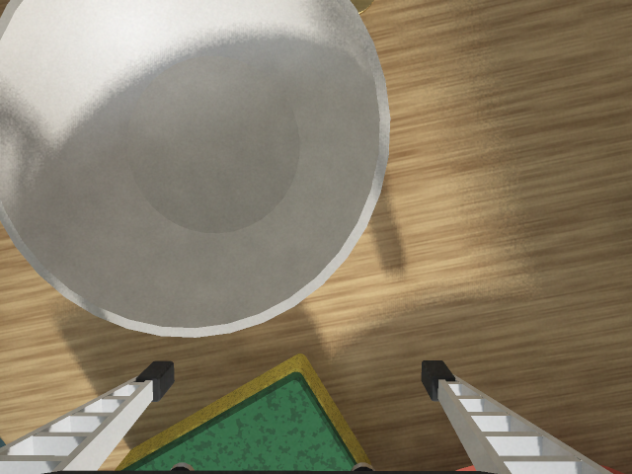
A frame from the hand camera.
Query: Tell me how far the end effector's fingertips are from the bowl at column 189, row 153. In millimetres, please. Leave out the unit.
Result: 91
Query: How far is the spot at column 599, row 27 in front of your fingers, counting only the direction they point? In millimetres, please. Leave out the unit.
Result: 15
Query: What's the image-vertical offset of the spot at column 546, row 409 from the gripper's line in the wrist camera? In millimetres, please. Leave out the unit. Positive means up.
Result: -21
Query: Horizontal and vertical move so the jaws point at the spot at column 420, row 65? In millimetres, please. Leave out the unit. Use signs: + is right and up.
Result: [46, 112]
Query: Tell me how to nudge the arm so it's aiming right at the spot at column 599, row 27. In millimetres, please. Leave out the unit. Count right and up as positive.
Result: [111, 125]
Query: State the lateral offset of the spot at column 546, row 409 with respect to the gripper tips. In millimetres, please. Leave out the unit. Use signs: + is right.
Result: 98
